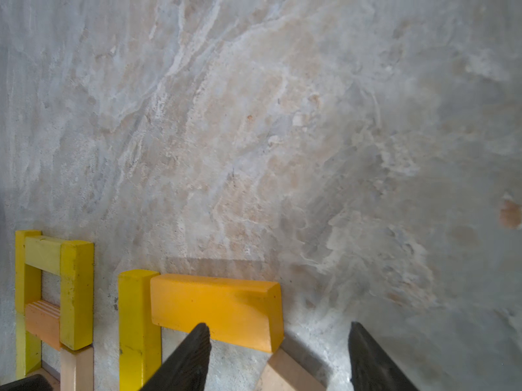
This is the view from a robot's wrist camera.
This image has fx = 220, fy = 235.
* **the yellow bar near (77, 250) width:** 3 cm
* **the yellow block near (237, 307) z-depth:** 12 cm
* **the yellow bar near (77, 250) distance from the yellow block near (237, 307):** 18 cm
* **the yellow bar near (77, 250) observed depth:** 20 cm
